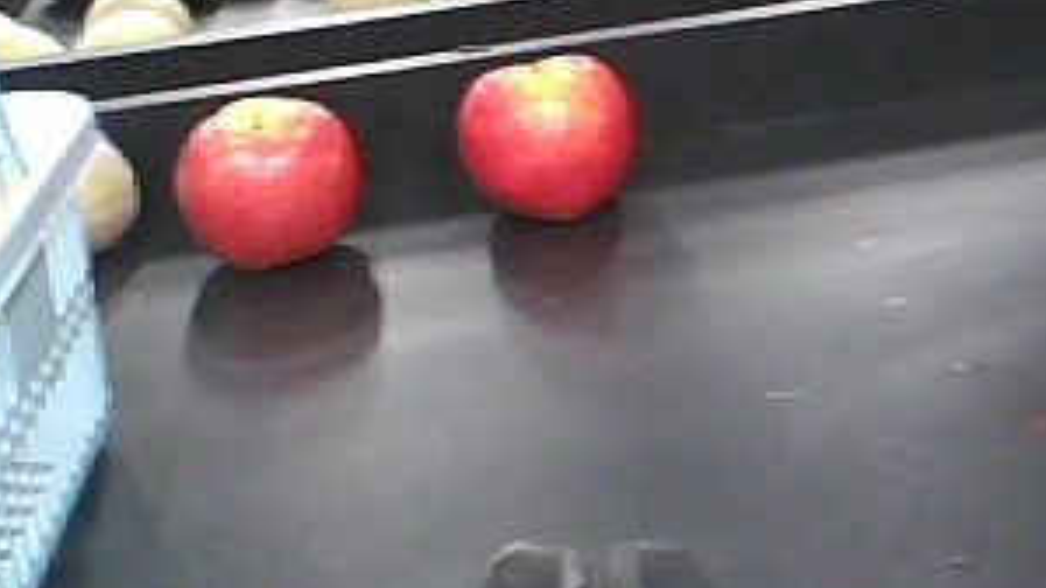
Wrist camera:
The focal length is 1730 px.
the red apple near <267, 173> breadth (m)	0.099
